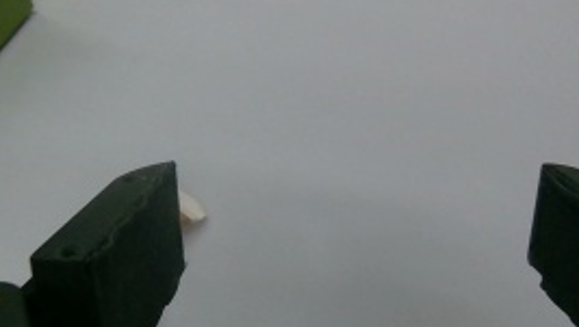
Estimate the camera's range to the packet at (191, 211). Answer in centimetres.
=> about 22.0 cm
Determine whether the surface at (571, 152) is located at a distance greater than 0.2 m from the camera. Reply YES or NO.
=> YES
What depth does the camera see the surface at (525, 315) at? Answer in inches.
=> about 7.7 in
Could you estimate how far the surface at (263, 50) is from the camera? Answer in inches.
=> about 11.9 in
